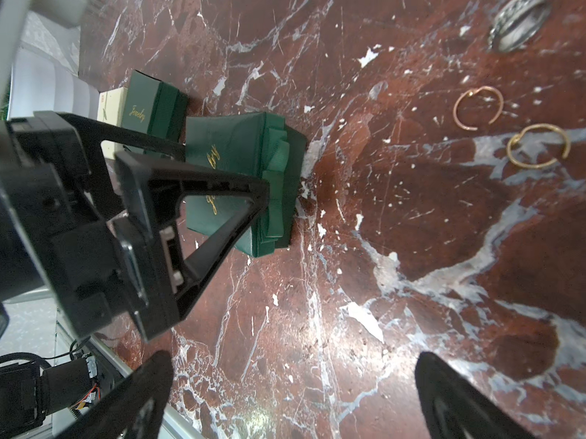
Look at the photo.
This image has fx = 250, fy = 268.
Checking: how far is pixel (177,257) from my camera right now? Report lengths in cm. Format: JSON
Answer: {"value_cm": 10.5}
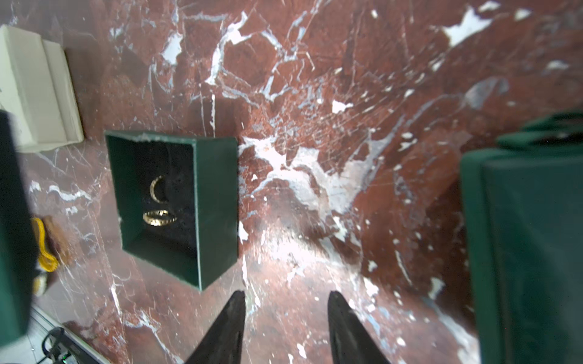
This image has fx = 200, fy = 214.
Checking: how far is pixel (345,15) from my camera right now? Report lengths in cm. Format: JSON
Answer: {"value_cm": 9.1}
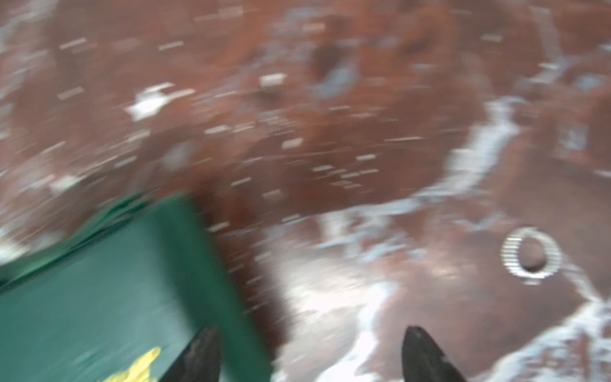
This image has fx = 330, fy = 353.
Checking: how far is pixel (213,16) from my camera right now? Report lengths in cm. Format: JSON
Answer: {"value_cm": 12.4}
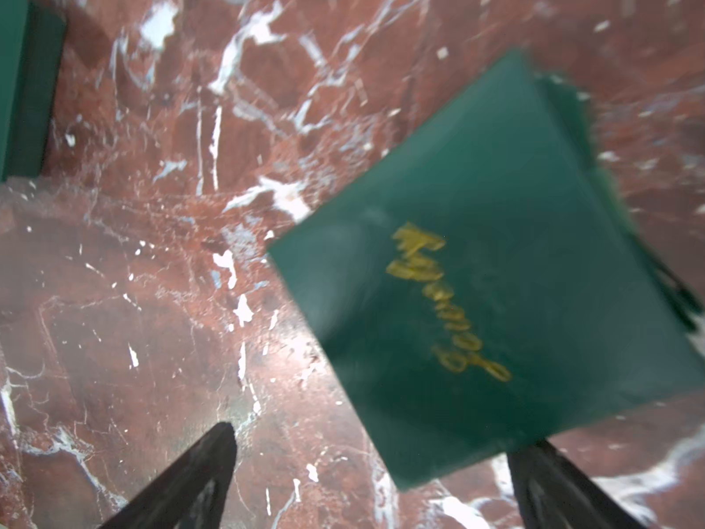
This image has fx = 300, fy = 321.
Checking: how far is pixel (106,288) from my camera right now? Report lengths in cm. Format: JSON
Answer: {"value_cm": 17.5}
